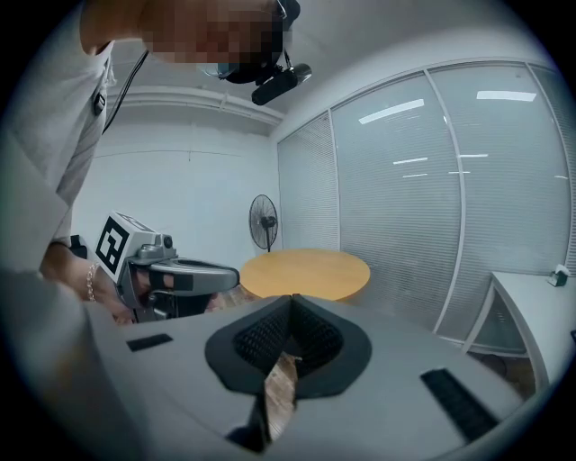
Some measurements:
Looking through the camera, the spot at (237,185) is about 192.3 centimeters away.
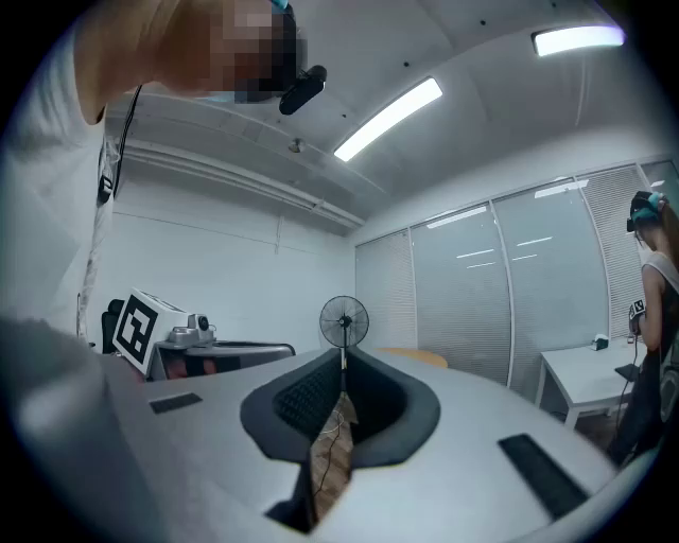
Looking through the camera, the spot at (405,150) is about 211.1 centimeters away.
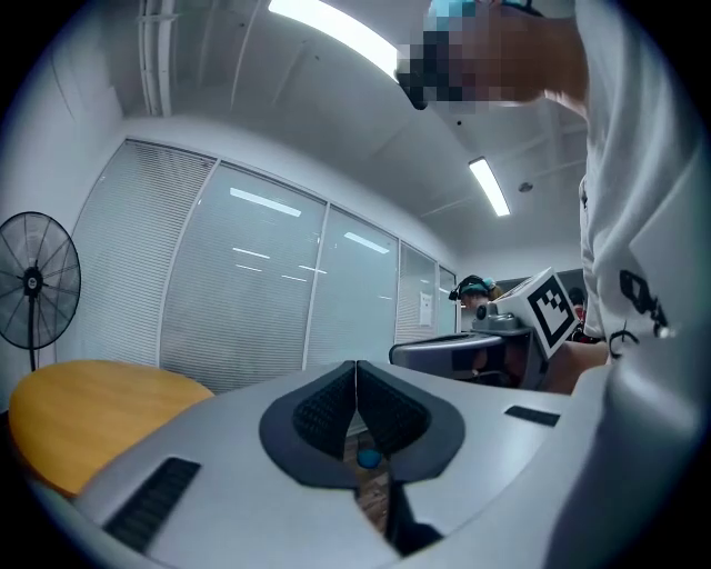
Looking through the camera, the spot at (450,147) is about 175.1 centimeters away.
